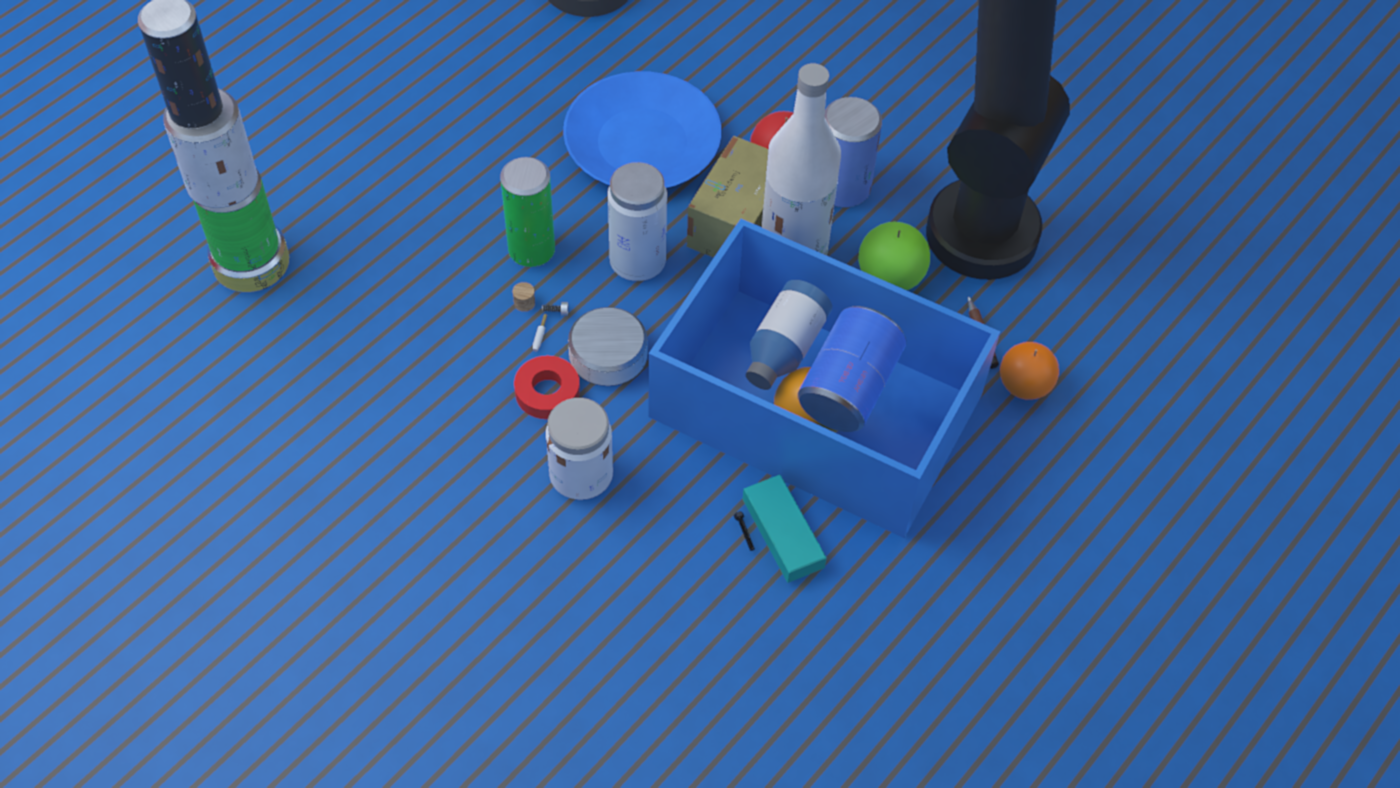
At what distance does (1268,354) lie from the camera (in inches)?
75.44

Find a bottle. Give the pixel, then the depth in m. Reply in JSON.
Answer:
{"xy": [787, 332], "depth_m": 1.780}

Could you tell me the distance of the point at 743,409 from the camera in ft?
5.715

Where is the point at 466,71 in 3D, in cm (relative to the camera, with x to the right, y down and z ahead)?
(-28.5, -39.3, 211.7)

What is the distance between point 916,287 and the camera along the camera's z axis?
6.411 feet

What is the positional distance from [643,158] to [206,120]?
0.535m

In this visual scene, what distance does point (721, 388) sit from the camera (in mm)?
1732

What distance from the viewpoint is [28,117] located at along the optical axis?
81.01 inches

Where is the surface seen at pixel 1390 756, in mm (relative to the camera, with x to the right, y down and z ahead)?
(661, 347, 1662)

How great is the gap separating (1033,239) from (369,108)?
799mm

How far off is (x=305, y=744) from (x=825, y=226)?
29.94 inches

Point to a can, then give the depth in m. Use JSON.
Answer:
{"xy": [852, 369], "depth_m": 1.713}

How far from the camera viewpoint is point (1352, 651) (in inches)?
67.77

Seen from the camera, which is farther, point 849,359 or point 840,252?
point 840,252

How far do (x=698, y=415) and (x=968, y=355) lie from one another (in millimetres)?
291

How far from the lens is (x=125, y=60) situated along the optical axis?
2.112 metres

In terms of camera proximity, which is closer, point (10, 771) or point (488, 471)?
point (10, 771)

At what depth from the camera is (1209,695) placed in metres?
1.691

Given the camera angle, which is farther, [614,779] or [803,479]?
[803,479]
